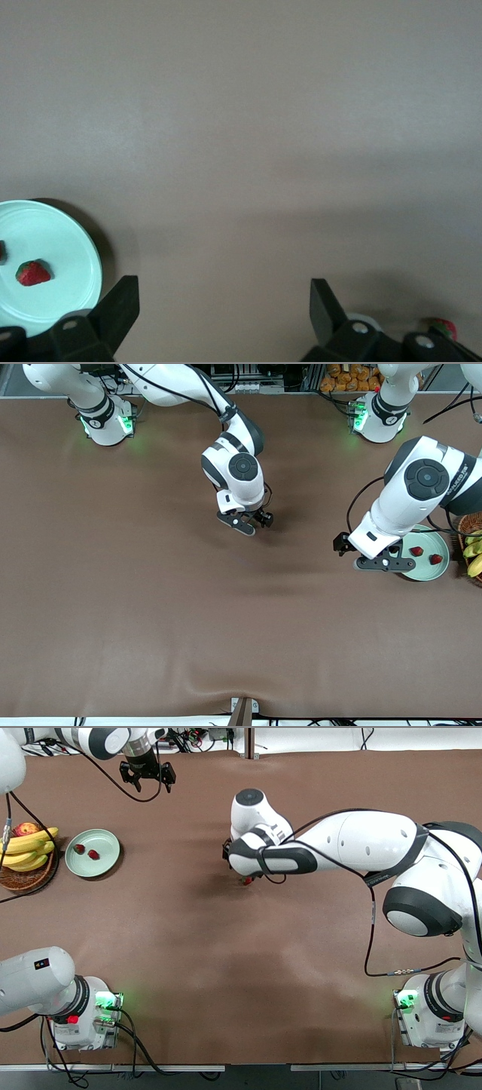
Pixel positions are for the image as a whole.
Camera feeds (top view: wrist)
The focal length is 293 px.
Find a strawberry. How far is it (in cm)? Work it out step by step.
Position in the image: (33, 271)
Edges: (28, 262), (35, 283)
Apparent span = sqrt((35 - 28)^2 + (283 - 262)^2) = 22 px
Physical span ≈ 2.9 cm
Distance = focal length * physical span / apparent span = 293 * 2.9 / 22 = 38.6 cm
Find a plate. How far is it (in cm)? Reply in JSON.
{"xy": [60, 235], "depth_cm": 39.8}
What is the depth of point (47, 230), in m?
0.40
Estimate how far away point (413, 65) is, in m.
0.36
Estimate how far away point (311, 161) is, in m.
0.38
